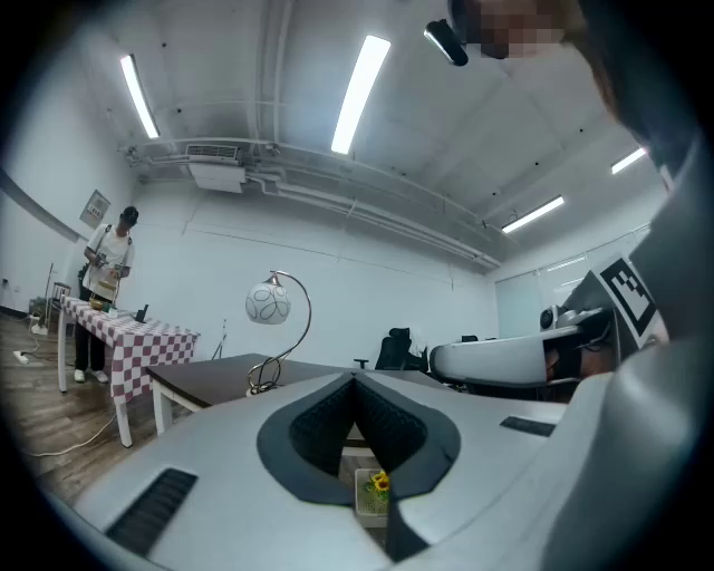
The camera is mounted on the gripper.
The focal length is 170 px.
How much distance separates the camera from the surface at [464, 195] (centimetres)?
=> 276.0 centimetres
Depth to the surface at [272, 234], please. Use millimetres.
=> 2294 millimetres
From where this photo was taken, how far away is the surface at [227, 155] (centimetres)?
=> 147.4 centimetres
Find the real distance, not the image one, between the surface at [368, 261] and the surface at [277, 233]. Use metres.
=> 1.479 metres
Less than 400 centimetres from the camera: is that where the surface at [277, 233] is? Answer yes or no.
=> yes
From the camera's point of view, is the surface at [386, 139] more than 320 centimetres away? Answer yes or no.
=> no
